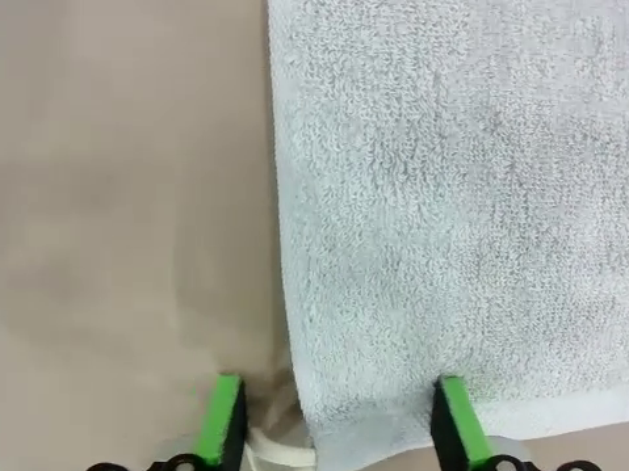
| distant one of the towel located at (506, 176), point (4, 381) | Point (4, 381). |
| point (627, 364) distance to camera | 141 millimeters. |
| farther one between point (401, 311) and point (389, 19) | Point (401, 311). |
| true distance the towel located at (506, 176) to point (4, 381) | 187 millimeters. |
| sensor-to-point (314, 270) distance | 134 millimeters. |
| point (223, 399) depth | 128 millimeters. |
